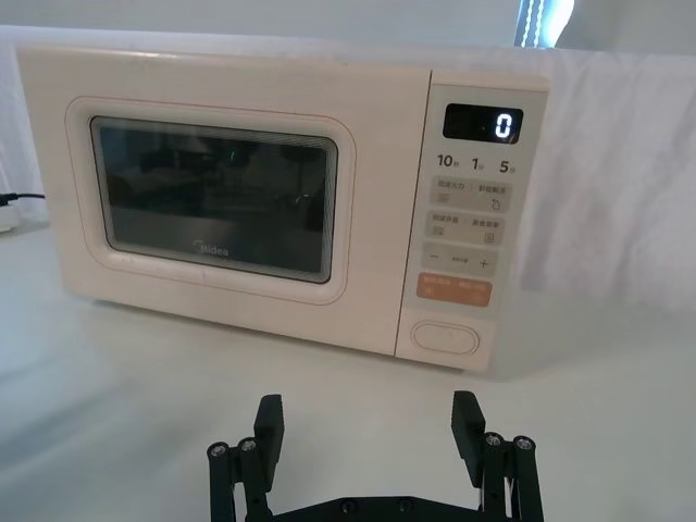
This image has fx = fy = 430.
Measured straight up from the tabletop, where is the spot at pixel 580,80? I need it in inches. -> Its height is 10.2in.
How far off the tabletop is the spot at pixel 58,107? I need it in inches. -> It's 7.8in up.
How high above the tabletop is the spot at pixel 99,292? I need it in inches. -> Its height is 0.8in.
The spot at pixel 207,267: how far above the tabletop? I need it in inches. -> It's 2.6in up.
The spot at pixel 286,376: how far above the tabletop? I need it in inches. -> Its height is 0.0in.
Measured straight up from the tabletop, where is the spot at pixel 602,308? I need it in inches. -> It's 0.0in up.
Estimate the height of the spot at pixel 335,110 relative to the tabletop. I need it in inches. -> Its height is 8.5in.
